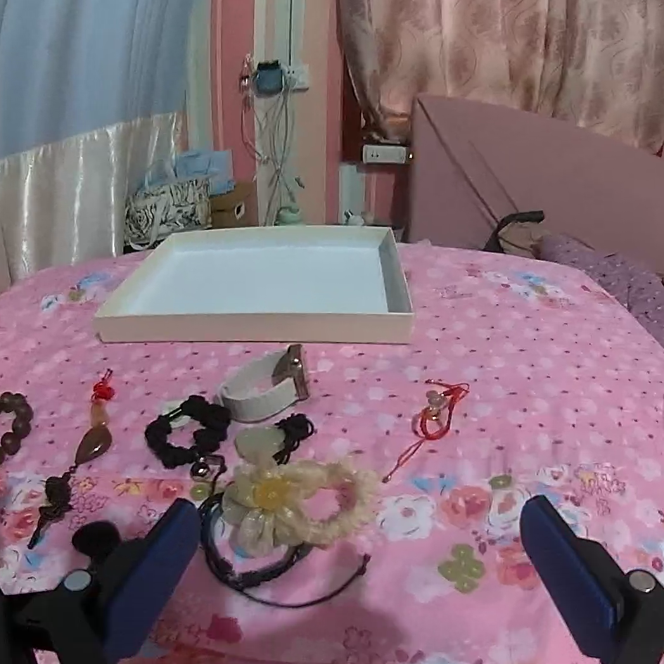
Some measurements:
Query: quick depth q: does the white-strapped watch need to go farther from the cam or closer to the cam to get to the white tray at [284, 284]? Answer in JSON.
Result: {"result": "farther"}
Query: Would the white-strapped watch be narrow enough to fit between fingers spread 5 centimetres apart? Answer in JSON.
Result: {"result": false}
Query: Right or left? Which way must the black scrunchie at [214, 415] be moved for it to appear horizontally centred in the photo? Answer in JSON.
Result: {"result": "right"}
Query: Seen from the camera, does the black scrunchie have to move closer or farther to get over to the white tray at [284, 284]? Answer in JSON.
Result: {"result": "farther"}
